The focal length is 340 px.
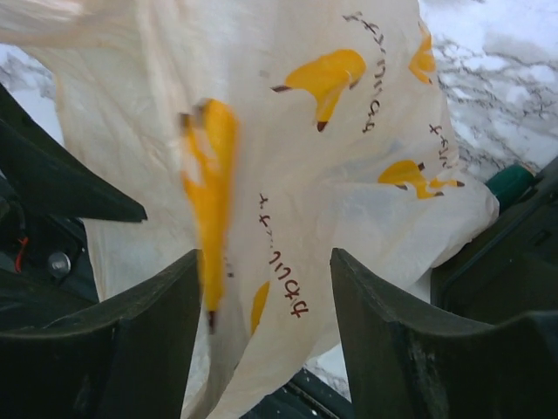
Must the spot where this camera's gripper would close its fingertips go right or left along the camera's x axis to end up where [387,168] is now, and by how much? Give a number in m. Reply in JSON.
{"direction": "right", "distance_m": 0.058}

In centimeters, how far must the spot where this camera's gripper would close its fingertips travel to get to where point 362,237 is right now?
4.6

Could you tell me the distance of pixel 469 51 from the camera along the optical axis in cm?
30.5

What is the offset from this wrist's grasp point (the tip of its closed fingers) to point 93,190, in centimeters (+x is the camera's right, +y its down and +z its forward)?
(-10.7, -3.2, 5.5)

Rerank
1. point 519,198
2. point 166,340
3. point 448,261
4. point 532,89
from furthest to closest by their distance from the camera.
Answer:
point 532,89
point 519,198
point 448,261
point 166,340

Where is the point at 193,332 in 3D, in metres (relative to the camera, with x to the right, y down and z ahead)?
(-0.032, 0.044, 0.123)

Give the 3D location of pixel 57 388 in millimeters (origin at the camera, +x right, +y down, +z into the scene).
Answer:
(-36, 29, 55)

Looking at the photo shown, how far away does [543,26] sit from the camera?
29.2cm

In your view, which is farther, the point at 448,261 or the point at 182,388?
the point at 448,261

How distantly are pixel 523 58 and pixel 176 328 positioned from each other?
353 millimetres

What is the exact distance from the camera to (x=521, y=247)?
0.19 m

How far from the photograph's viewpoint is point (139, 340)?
0.08 metres

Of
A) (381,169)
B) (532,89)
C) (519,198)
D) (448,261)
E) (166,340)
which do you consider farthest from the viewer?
(532,89)

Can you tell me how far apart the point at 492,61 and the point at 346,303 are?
0.30 meters

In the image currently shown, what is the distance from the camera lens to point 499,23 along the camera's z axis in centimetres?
29.9

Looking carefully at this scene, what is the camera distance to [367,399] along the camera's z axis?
0.285 feet

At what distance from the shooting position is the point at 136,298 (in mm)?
91

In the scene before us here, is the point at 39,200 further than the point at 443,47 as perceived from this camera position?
No

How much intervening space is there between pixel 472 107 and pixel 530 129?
52 millimetres

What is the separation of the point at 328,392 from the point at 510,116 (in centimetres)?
30.8

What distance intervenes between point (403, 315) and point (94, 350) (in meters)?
0.06

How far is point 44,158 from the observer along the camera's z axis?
0.620 feet

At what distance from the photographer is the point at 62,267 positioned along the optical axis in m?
0.40

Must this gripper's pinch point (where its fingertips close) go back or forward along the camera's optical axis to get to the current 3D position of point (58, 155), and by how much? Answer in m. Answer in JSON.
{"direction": "forward", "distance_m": 0.044}

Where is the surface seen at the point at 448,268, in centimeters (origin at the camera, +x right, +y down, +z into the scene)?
(11.0, 3.7, 22.4)

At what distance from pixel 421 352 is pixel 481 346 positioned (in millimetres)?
12

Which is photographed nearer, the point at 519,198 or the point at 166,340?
the point at 166,340
